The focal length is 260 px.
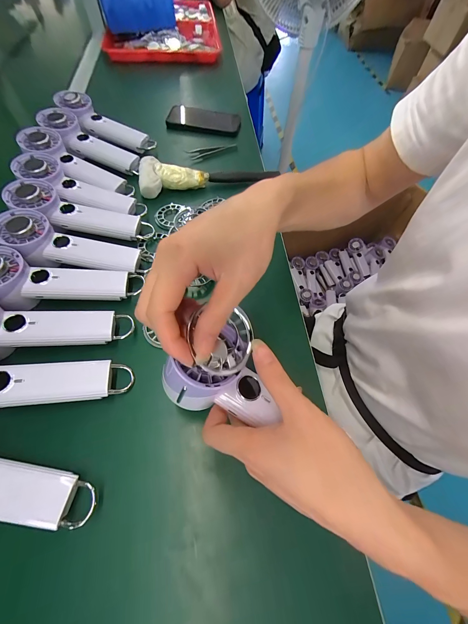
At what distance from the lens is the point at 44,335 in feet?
0.945

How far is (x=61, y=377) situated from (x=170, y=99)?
978mm

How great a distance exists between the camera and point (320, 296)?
4.061 feet

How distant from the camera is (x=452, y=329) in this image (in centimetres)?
20.6

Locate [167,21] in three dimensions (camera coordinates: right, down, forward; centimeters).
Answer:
(-23.3, -101.2, 90.6)

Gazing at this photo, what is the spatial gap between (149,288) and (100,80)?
2.768 feet

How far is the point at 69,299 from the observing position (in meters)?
0.332

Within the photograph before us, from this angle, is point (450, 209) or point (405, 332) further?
point (405, 332)

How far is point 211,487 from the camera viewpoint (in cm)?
25.9

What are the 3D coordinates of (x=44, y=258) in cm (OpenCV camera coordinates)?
(-25.1, -7.0, 34.4)

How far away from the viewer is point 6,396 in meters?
0.253

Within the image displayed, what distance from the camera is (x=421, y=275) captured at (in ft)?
0.792

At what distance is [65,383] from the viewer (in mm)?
269

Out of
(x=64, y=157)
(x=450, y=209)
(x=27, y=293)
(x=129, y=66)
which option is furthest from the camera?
(x=129, y=66)

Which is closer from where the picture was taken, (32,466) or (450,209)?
(450,209)

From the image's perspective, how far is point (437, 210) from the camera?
0.751 feet

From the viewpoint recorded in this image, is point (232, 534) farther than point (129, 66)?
No

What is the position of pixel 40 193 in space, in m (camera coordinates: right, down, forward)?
(-0.270, -0.165, 0.362)

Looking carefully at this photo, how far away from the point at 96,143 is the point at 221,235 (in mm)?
477

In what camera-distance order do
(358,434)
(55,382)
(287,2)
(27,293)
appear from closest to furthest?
(55,382)
(27,293)
(358,434)
(287,2)

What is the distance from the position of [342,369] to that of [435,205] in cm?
24.7

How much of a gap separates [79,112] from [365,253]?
45.41 inches

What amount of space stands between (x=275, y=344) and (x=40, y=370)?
263mm
